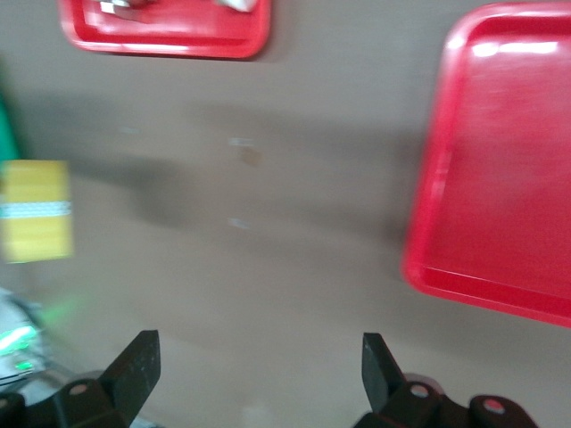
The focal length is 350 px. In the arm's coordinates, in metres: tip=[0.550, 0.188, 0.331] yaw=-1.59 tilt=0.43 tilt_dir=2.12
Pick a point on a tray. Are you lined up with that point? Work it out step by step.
Tray: at (205, 28)
Spot straight below the gripper: (367, 180)
Gap right in the picture ≈ -0.229 m
Gap up in the picture ≈ 0.195 m
Picture right, in the arm's axes = (cos(yaw), sin(yaw)) = (cos(-1.59), sin(-1.59)) = (-0.019, -1.000)
Picture up, in the arm's axes = (-sin(yaw), cos(yaw)) = (1.000, -0.019)
Move = gap right × picture right + gap up × picture up = -0.229 × (-0.019, -1.000) + 0.195 × (1.000, -0.019) = (0.199, 0.225) m
Target = tip + move = (0.550, 0.188) + (0.199, 0.225) = (0.749, 0.413) m
Length of the move = √(0.199² + 0.225²) = 0.300 m
Lined up (within 0.02 m)? 0.300 ≥ 0.02, so no
